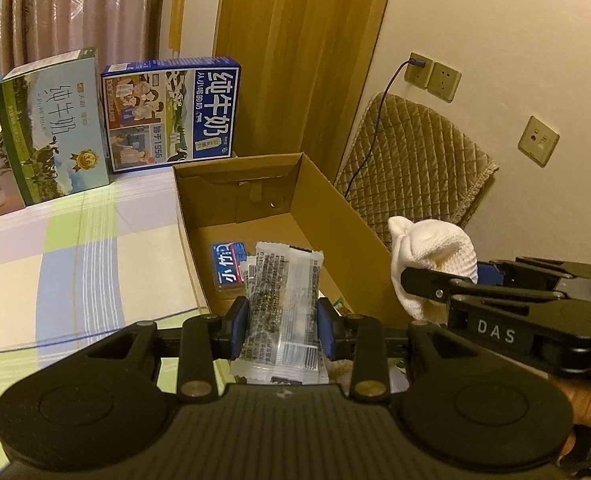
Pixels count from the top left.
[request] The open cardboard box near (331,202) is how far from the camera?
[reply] approximately 0.429 metres
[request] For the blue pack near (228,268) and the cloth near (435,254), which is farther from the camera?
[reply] the blue pack
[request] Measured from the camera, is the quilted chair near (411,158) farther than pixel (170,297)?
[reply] yes
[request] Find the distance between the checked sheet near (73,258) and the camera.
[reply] approximately 0.385 metres
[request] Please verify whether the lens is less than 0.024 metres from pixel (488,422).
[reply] no
